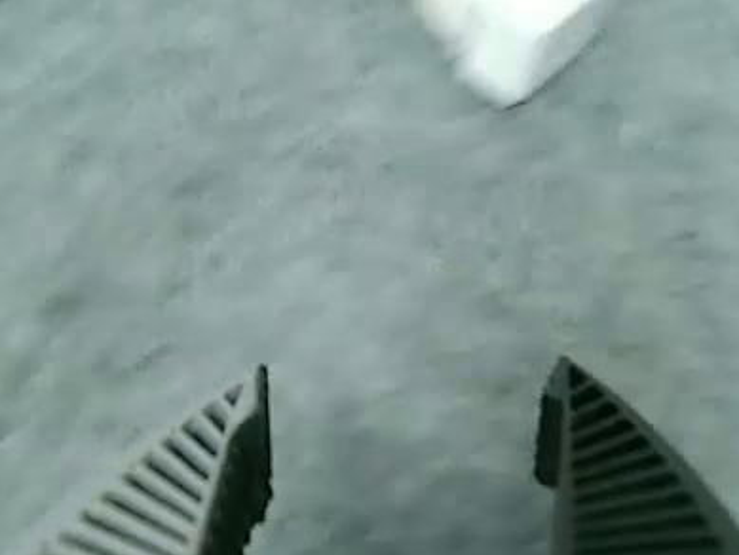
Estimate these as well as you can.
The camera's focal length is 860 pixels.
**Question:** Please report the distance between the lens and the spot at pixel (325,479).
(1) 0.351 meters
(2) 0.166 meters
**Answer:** 2

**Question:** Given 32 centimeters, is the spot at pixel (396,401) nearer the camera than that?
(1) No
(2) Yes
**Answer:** 2

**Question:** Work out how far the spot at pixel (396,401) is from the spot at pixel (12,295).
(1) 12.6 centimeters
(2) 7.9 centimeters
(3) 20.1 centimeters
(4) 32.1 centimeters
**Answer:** 2

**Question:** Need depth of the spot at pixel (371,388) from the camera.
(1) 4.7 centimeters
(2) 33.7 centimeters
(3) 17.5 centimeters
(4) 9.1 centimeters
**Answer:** 3

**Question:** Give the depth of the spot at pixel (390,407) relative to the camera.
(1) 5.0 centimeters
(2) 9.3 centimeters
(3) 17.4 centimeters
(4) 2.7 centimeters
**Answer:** 3

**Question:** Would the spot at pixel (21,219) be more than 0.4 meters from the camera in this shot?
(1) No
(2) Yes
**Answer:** 1

